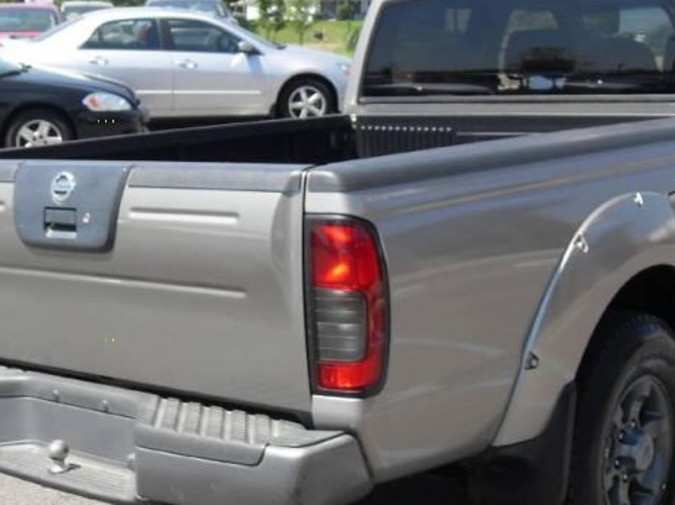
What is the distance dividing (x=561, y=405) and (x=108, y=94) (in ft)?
33.7

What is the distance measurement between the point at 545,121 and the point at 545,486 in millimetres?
2011

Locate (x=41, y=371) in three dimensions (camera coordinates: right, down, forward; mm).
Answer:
(-850, 343, 3581)

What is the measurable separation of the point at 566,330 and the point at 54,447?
1432 mm

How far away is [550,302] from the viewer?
3.34m

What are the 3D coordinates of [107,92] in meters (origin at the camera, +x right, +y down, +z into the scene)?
(-2.40, -1.67, 12.98)

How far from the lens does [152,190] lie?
317cm

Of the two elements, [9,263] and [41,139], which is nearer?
[9,263]

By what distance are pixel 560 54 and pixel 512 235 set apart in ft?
6.50

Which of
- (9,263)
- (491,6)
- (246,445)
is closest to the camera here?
(246,445)

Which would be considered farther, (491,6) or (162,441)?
(491,6)

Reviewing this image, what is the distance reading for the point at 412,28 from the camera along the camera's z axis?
5.44 m

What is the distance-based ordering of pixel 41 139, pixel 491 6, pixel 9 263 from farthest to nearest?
pixel 41 139 → pixel 491 6 → pixel 9 263

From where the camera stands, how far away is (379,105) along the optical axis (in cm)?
550

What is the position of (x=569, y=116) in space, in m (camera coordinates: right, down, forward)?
(0.92, -0.54, 4.88)

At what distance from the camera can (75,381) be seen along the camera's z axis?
11.3 ft

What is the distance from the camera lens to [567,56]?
4989 millimetres

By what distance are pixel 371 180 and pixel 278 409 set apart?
0.62 m

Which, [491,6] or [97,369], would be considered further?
[491,6]

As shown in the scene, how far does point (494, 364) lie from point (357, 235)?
1.94 ft

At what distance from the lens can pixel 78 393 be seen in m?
3.38

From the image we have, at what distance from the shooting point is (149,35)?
15748 millimetres

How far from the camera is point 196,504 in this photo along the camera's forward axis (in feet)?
9.89
